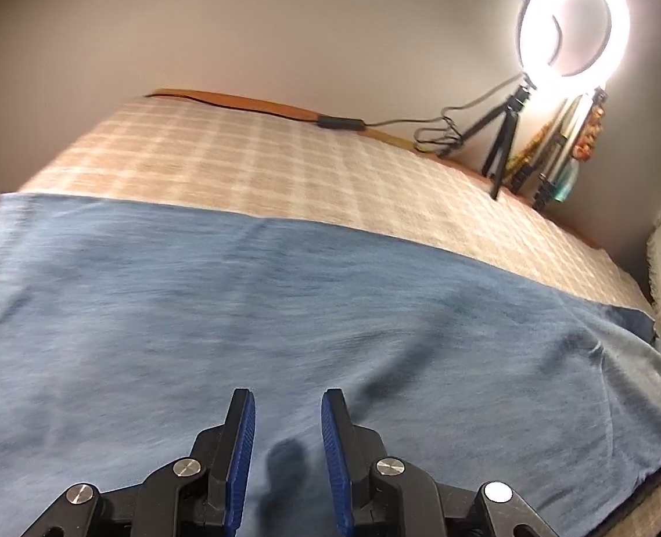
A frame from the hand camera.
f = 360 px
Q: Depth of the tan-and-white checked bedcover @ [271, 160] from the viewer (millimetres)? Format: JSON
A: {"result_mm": 324}
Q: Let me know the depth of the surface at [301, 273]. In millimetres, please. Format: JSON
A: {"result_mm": 204}
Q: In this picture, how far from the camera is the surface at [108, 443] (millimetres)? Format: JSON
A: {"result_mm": 101}
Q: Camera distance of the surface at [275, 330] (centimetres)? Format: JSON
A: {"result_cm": 16.7}
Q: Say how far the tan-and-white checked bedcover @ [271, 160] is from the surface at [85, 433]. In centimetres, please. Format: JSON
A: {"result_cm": 27.9}
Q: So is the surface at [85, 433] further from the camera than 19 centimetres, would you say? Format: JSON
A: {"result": false}
